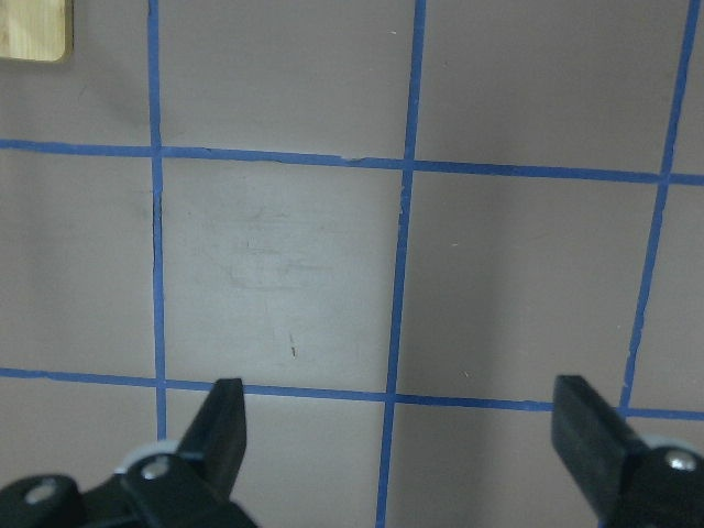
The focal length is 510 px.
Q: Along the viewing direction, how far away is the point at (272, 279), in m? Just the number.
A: 0.505
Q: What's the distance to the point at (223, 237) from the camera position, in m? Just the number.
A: 0.499
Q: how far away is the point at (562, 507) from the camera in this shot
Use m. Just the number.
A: 0.532
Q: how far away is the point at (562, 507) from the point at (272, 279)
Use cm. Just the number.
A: 38.5
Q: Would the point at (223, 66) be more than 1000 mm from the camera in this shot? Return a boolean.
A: False
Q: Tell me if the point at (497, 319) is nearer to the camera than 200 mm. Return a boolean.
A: False
